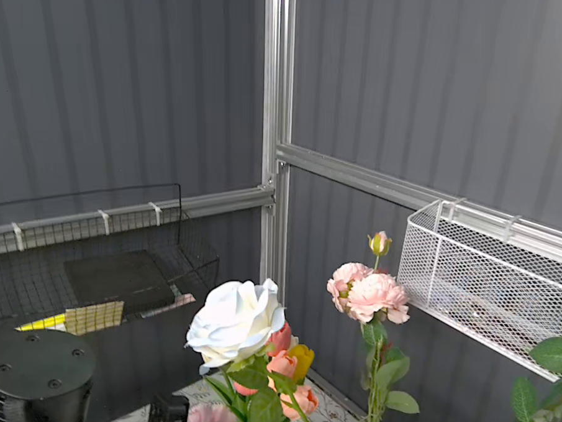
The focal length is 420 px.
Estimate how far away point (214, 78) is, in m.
0.779
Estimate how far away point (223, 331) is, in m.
0.334
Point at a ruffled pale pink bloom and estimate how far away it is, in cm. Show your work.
Location: (376, 294)
Edge pixels: (348, 298), (407, 298)
Apparent span = 407 - 348 = 59 px
Actual span ~ 7.3 cm
Distance from the camera = focal length * actual span / apparent span = 420 * 7.3 / 59 = 52.0 cm
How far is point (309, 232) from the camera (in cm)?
90.7
